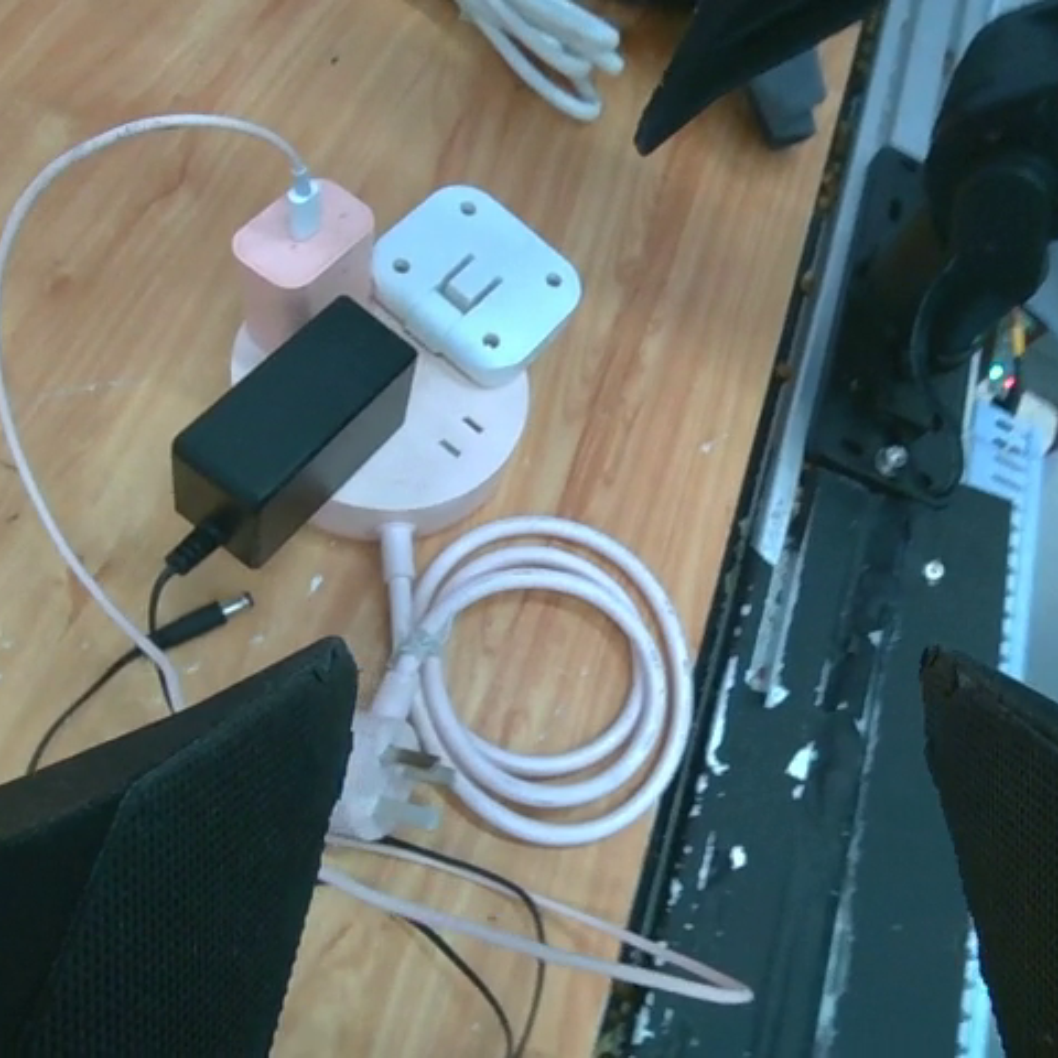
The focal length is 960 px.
1. Next: overall length of the black plug seen at (x=292, y=430). Use cm. Roughly is fine.
8 centimeters
2. The white plug seen at (x=479, y=287) is how far from the camera in cm? Roughly is fine.
33 centimeters
3. What would you say the width of the black plug seen at (x=292, y=430) is in cm? Roughly is fine.
4 centimeters
4. please estimate depth for the black plug seen at (x=292, y=430)
Use cm. Roughly is fine.
26 centimeters
5. Between the white plug seen at (x=479, y=287) and the black plug seen at (x=292, y=430), how far is it in cm? Roughly is fine.
10 centimeters
